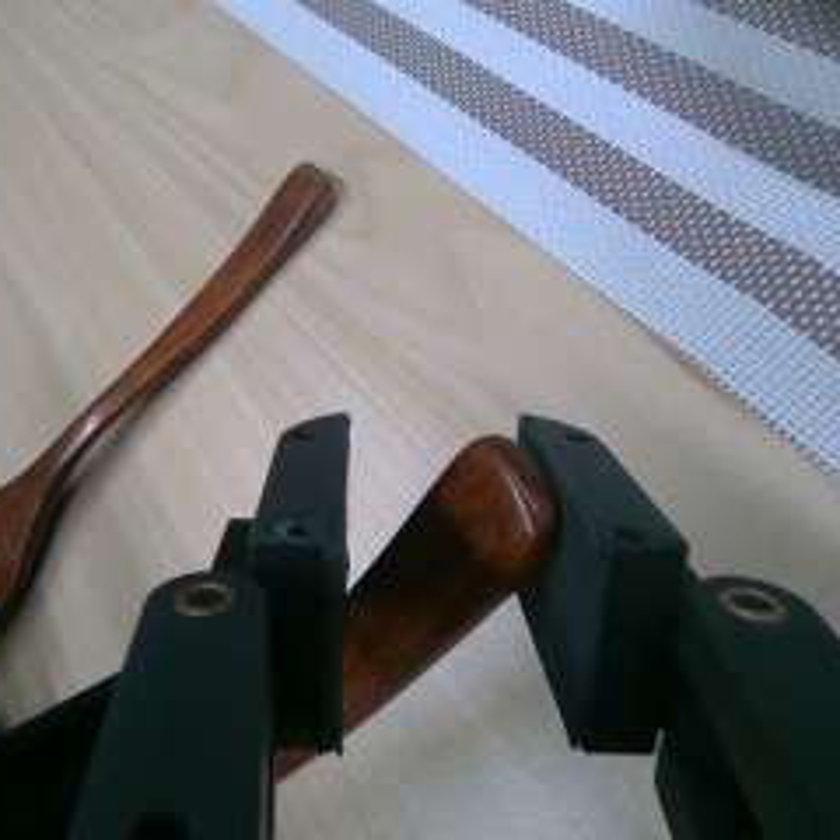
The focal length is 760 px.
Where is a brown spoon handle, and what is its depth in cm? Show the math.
Pixel: (474, 540)
Opposite edges: (386, 551), (475, 625)
Apparent span = sqrt((475 - 386)^2 + (625 - 551)^2) = 116 px
Physical span ≈ 1.3 cm
Distance = focal length * physical span / apparent span = 760 * 1.3 / 116 = 8.5 cm
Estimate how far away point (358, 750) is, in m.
0.15
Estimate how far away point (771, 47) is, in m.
0.15
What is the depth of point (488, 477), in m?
0.08
